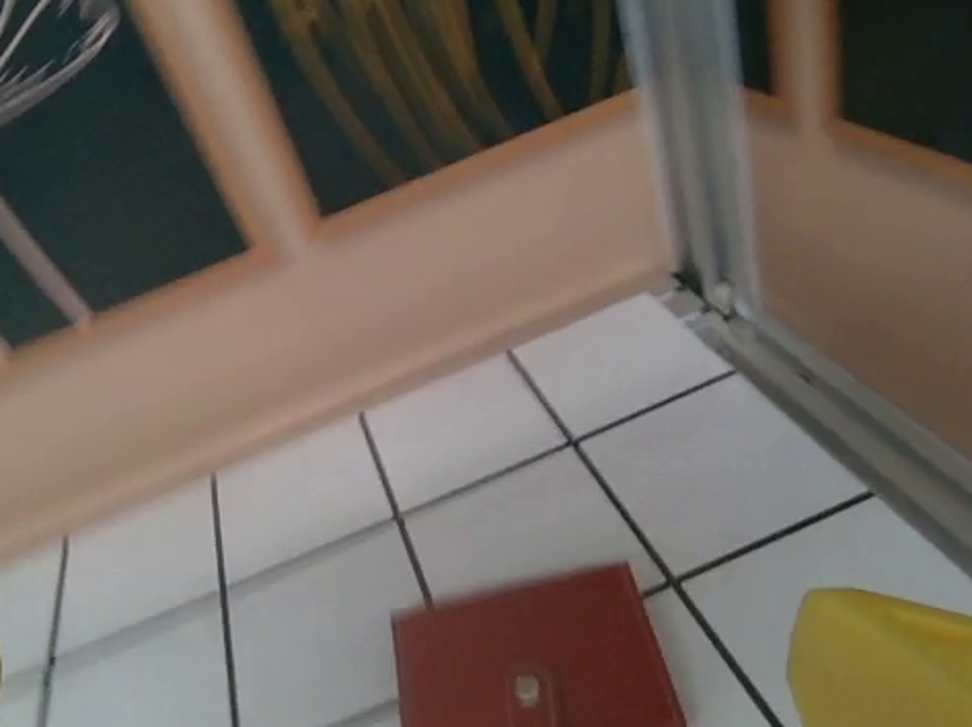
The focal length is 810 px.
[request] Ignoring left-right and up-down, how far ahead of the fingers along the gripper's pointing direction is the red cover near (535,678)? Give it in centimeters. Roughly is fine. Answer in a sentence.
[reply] Measured along the approach axis, the fingertips are short of the red cover near (535,678) by 15 cm.
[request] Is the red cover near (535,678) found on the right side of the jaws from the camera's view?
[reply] Yes.
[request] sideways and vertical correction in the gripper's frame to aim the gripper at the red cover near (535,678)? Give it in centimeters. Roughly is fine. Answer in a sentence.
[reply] Move the gripper 6 cm to the right and 18 cm down.
